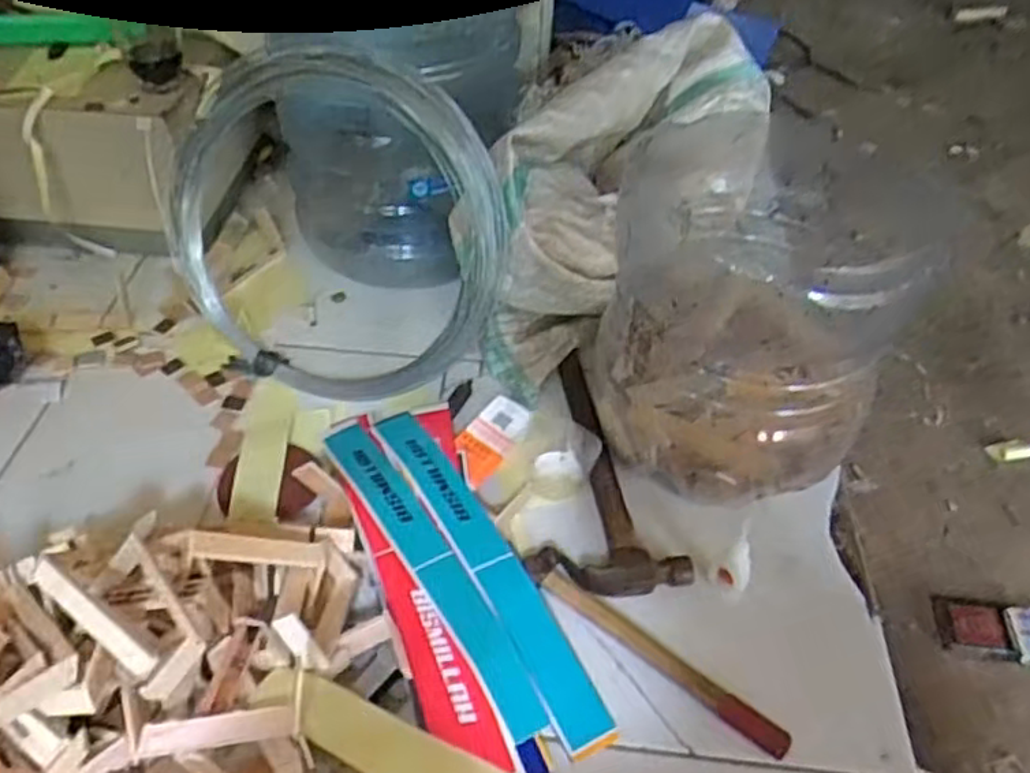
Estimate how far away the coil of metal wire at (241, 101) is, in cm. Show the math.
Edge pixels: (338, 47), (338, 402)
True size across the line of sight ≈ 35.2 cm
Size in the image = 402 − 47 = 355 px
Focal length ≈ 840 px
Depth = focal length × true size / size in the image = 840 × 35.2 / 355 = 83.3 cm
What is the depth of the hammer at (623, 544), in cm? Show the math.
Edge pixels: (567, 356), (691, 583)
True size across the line of sight ≈ 23.9 cm
Size in the image = √((691 − 567)² + (583 − 356)²) = 259 px
Depth = focal length × true size / size in the image = 840 × 23.9 / 259 = 77.5 cm
